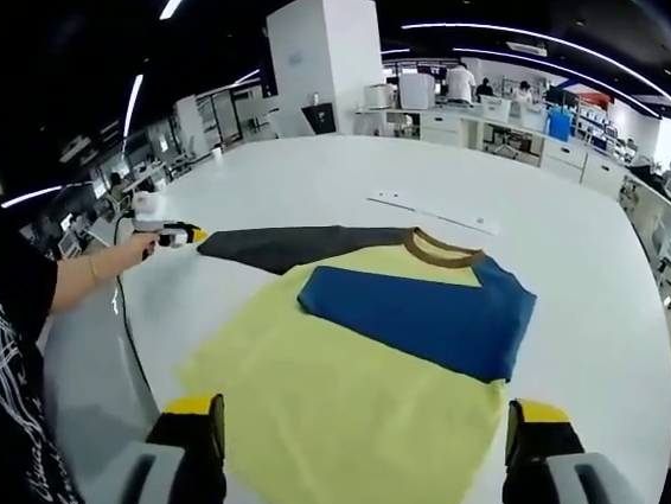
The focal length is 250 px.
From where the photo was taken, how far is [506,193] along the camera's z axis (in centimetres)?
51.6

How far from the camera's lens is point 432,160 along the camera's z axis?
2.453 ft

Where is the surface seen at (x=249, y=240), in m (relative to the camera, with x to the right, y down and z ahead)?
(-0.181, -0.028, 0.507)

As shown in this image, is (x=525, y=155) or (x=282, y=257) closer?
(x=282, y=257)

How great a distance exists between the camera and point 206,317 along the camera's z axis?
0.349 m

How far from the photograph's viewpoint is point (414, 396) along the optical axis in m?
0.207

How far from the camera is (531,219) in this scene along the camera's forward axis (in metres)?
0.416

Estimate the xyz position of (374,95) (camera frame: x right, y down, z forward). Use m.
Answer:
(0.345, -1.642, 2.210)

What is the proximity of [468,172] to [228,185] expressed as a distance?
844 mm

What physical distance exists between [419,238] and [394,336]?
0.645ft

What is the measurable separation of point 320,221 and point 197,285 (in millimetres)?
277

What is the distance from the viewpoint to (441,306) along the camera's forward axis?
28.6 cm

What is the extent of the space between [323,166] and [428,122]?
5.667 ft

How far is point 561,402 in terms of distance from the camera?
14.6 centimetres

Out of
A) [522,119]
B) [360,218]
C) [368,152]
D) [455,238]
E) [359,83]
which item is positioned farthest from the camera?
[359,83]

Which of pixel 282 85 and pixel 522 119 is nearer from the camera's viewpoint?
pixel 522 119

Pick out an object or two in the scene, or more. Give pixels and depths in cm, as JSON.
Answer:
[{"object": "blue sleeve", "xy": [428, 318], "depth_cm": 27.6}, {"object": "yellow shirt", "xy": [351, 407], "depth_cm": 21.1}]

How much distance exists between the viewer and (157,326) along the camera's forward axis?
352mm
